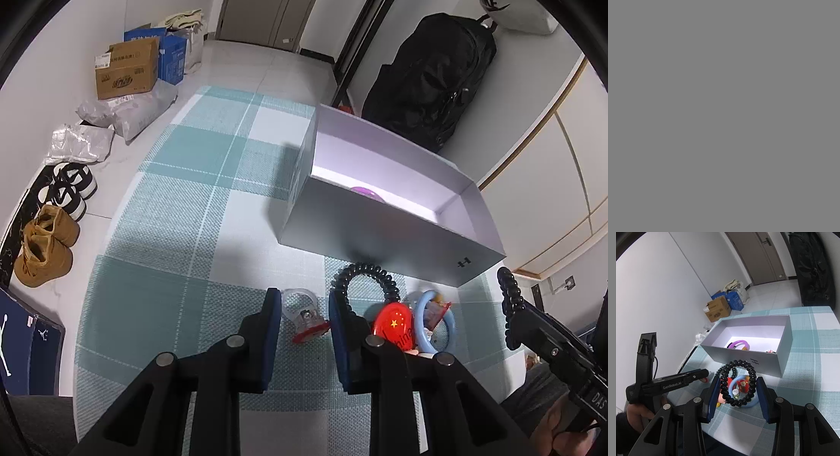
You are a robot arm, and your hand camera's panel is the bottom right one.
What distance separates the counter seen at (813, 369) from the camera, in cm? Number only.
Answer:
12.9
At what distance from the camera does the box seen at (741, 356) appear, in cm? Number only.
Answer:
17.4
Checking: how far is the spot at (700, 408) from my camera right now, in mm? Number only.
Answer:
69
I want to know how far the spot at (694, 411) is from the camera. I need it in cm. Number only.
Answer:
6.1
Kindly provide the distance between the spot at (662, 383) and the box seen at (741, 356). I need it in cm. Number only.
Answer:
13.4
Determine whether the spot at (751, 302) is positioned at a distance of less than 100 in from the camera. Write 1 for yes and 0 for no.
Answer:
1
